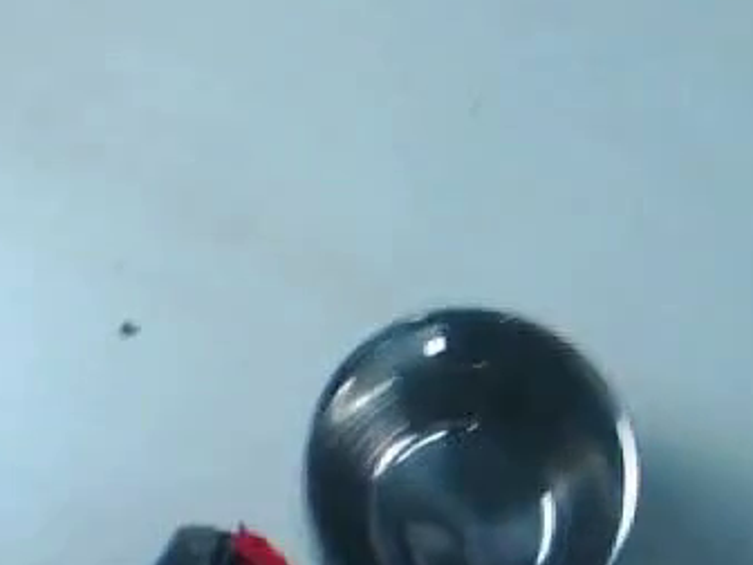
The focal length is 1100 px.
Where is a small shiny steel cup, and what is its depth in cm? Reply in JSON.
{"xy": [467, 415], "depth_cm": 25.2}
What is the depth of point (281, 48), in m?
0.342
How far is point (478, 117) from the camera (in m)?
0.326
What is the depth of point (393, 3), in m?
0.342
